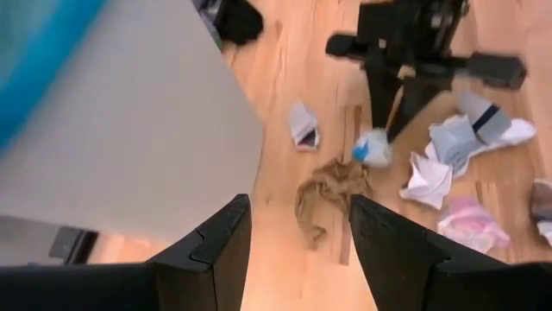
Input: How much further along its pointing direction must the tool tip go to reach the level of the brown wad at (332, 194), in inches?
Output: The brown wad at (332, 194) lies ahead of the gripper tips, along the gripper axis, by 7.5 inches.
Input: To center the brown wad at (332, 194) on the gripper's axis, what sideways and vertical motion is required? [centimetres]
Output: The alignment correction needed for the brown wad at (332, 194) in gripper coordinates is 5.1 centimetres to the right and 9.3 centimetres down.
